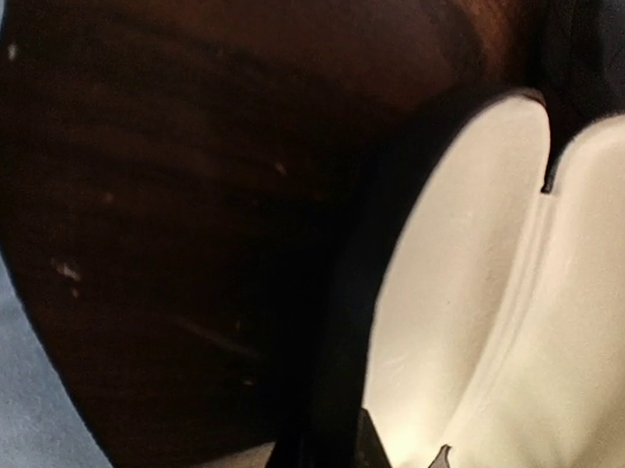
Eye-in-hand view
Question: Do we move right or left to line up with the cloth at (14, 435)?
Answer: left

